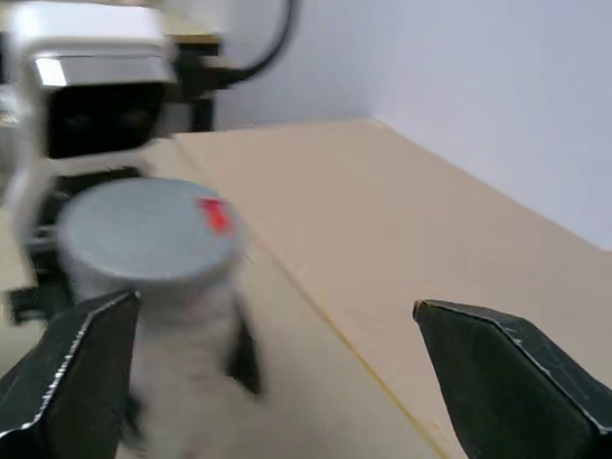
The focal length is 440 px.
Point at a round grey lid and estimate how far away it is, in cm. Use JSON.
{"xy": [138, 232], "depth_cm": 12.4}
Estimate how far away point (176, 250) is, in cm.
11.9
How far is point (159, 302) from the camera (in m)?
0.114
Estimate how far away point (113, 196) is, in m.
0.138
